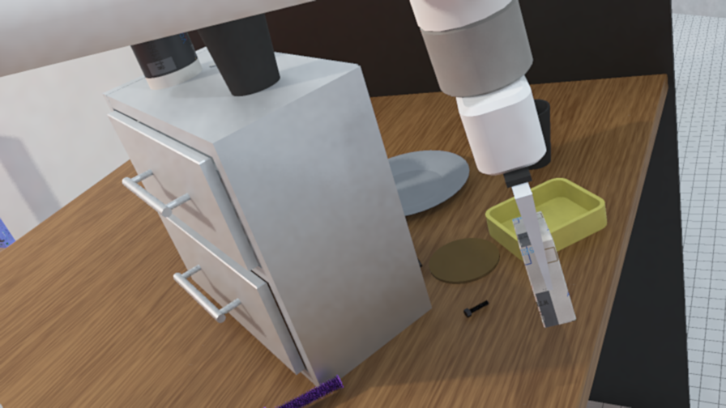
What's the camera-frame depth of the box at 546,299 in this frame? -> 57.0 cm
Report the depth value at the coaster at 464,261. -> 83.6 cm
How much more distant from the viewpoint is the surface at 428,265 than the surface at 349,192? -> 19.4 cm
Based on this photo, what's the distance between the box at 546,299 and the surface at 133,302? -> 67.0 cm
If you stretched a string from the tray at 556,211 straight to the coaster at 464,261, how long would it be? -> 15.0 cm
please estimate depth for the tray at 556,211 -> 87.4 cm
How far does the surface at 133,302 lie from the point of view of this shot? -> 99.0 cm
